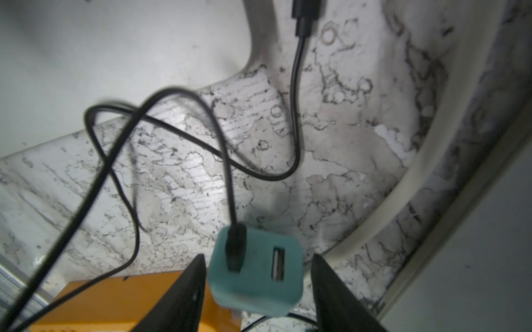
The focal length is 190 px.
- Are my fingertips within 0.03 m of the teal USB charger @ x=259, y=288?
= Yes.
